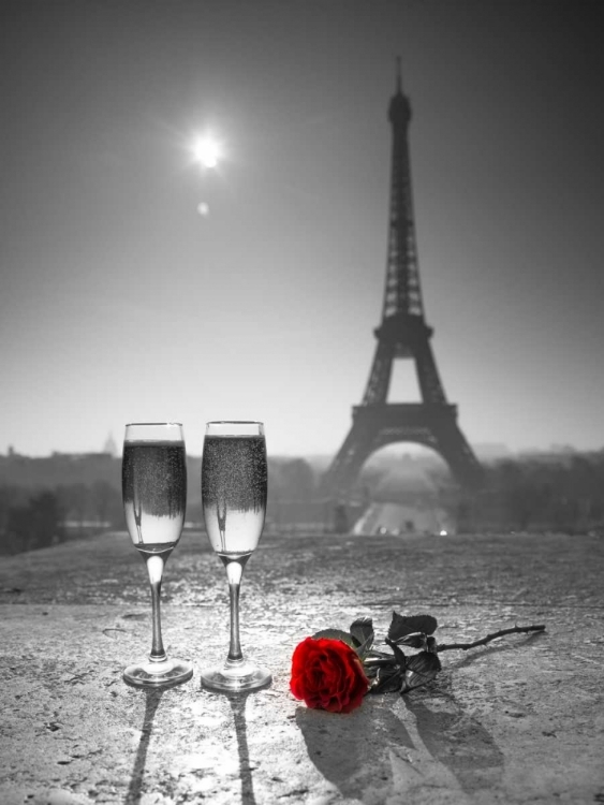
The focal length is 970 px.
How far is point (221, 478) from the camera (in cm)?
81.2
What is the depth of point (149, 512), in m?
0.820
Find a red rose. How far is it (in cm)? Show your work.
Location: (327, 675)
Edge pixels: (296, 648), (359, 703)
Size in the image = sqrt((359 - 296)^2 + (703 - 648)^2) = 84 px
Physical size ≈ 6.1 cm
Depth = focal length * physical size / size in the image = 970 * 6.1 / 84 = 70.4 cm
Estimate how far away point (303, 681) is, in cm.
71.5
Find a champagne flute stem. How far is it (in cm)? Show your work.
Location: (234, 602)
Edge pixels: (234, 661), (235, 558)
Size in the image = sqrt((235 - 234)^2 + (661 - 558)^2) = 103 px
Physical size ≈ 8.6 cm
Depth = focal length * physical size / size in the image = 970 * 8.6 / 103 = 81.0 cm
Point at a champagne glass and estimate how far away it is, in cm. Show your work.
Location: (156, 527)
Edge pixels: (153, 424), (158, 686)
Size in the image = sqrt((158 - 153)^2 + (686 - 424)^2) = 262 px
Physical size ≈ 22.3 cm
Depth = focal length * physical size / size in the image = 970 * 22.3 / 262 = 82.6 cm
